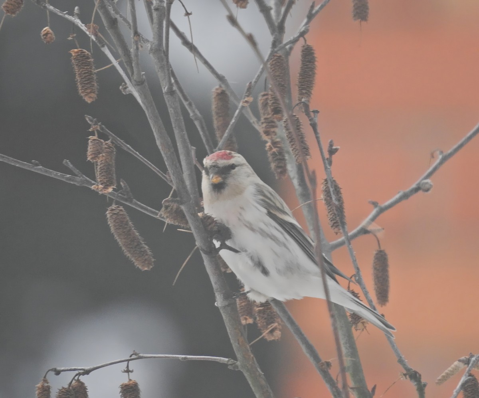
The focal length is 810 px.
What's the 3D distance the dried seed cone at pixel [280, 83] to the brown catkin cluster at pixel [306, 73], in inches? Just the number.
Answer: 0.6
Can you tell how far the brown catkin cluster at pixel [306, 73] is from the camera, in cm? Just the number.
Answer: 35.4
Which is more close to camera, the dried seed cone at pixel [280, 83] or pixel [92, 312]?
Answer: dried seed cone at pixel [280, 83]
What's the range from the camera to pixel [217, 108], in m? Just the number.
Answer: 0.373
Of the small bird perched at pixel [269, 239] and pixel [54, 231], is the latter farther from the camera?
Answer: yep
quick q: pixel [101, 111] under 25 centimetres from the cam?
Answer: nope
